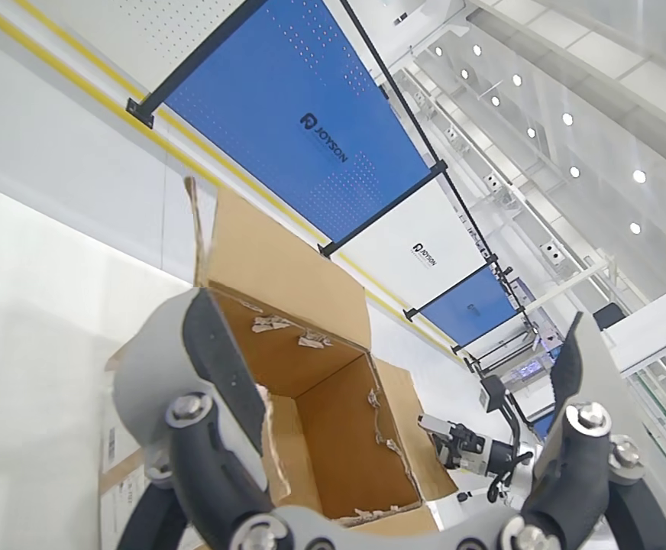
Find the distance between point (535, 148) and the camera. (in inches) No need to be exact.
It's 345 inches away.

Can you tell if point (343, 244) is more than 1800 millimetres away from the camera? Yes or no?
Yes.

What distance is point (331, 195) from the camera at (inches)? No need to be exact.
I'd estimate 104 inches.

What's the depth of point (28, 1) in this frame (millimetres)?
The camera is 1659 millimetres from point (28, 1).

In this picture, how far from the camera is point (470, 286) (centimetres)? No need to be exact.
Maybe 382 centimetres.

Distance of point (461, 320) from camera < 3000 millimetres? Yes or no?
No.

